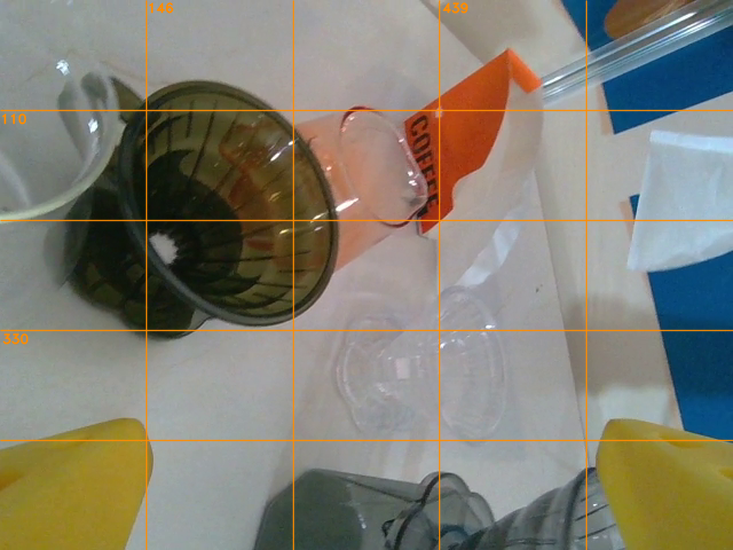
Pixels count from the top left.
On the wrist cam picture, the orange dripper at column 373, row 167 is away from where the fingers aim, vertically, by 1.5 cm up.
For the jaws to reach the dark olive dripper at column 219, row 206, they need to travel 8.1 cm to the left, 0.1 cm up and 16.0 cm forward.
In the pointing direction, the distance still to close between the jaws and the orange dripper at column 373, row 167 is 19.5 cm.
